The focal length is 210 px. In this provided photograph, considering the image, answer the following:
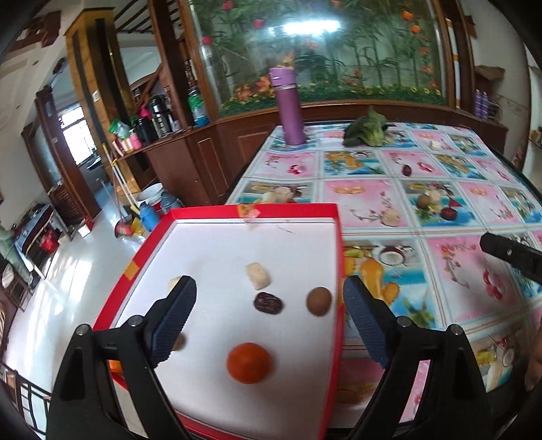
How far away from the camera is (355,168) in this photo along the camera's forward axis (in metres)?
0.381

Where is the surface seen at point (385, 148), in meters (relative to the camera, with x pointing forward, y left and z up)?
(0.435, -0.289, 0.186)

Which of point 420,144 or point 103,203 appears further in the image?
point 103,203

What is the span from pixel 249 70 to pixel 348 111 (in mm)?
708

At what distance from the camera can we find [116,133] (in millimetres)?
1314

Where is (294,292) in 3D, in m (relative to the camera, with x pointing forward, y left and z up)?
(0.194, -0.025, -0.067)

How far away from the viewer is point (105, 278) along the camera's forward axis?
1.375m

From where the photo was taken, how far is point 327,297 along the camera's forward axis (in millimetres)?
166

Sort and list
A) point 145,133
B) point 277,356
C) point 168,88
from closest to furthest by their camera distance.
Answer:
point 277,356
point 168,88
point 145,133

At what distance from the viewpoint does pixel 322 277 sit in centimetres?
20.2

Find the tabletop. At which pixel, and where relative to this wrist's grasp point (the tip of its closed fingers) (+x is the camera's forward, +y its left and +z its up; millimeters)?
(440, 267), offset (46, -200, -17)

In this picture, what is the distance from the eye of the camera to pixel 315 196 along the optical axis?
33.5 centimetres

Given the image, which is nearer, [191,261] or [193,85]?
[191,261]

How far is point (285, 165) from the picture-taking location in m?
0.451

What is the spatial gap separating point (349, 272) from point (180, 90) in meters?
1.605

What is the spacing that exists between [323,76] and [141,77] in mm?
4776

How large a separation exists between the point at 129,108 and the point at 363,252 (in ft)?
7.355

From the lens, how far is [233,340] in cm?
16.3
